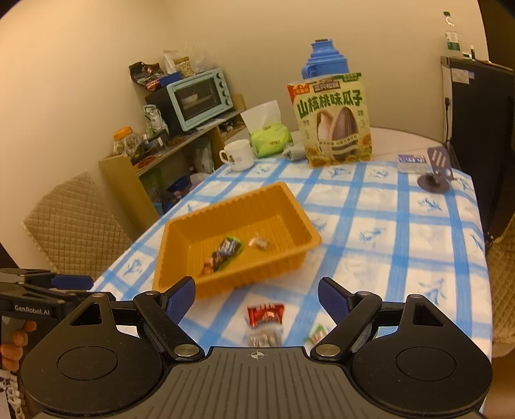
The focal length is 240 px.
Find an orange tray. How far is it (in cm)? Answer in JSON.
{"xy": [180, 232], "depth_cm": 50.9}
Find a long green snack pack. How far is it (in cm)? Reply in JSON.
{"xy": [222, 253], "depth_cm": 44.2}
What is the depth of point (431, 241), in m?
0.343
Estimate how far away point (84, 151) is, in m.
1.019
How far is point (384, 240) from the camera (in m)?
0.383
